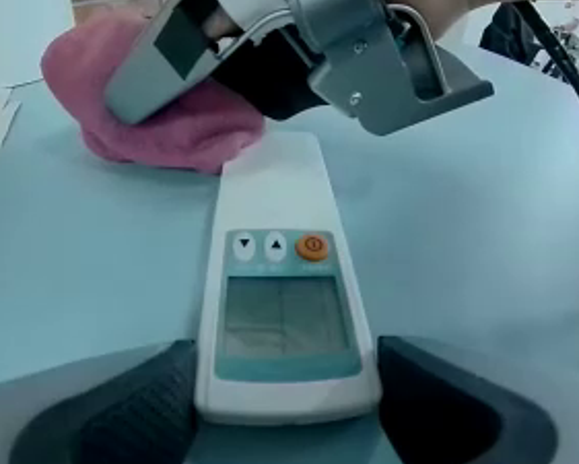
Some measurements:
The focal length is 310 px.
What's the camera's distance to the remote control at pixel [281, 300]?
approximately 10.1cm

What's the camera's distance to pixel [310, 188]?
approximately 12.6cm

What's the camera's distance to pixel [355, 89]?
approximately 11.4cm

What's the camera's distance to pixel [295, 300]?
approximately 10.1cm

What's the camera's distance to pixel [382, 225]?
approximately 15.6cm

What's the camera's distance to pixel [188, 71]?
approximately 10.8cm

